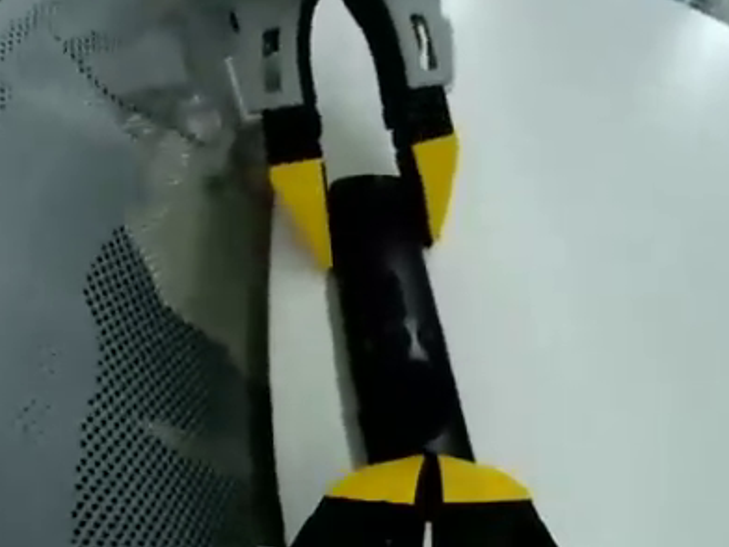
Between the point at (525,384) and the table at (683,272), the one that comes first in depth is the point at (525,384).
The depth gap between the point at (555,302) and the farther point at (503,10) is 16.0 centimetres.
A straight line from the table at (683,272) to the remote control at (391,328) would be 17.3 centimetres long.
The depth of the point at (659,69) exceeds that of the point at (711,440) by 16.8 centimetres.
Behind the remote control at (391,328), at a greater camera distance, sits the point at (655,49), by 17.8 centimetres.
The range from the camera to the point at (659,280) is 16.9 centimetres.
